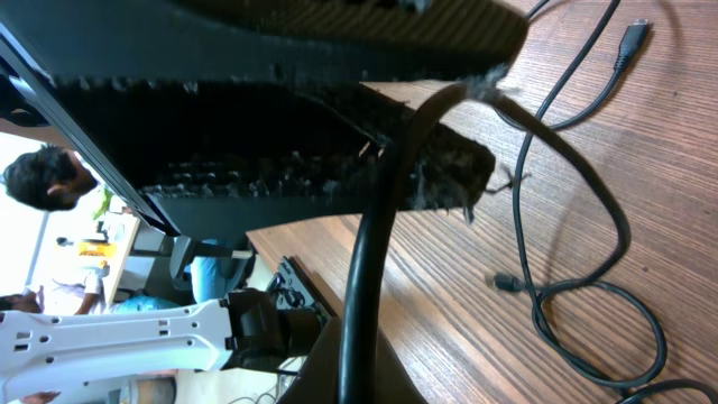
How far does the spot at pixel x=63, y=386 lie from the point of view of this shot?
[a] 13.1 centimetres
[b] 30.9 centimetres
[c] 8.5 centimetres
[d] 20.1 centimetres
[b]
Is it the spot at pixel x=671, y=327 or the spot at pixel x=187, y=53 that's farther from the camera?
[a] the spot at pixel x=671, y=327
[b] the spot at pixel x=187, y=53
[a]
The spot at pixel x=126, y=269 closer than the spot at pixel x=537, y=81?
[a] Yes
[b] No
[b]
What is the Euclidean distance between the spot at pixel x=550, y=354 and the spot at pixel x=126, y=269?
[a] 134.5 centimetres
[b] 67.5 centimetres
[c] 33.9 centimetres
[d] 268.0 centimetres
[d]
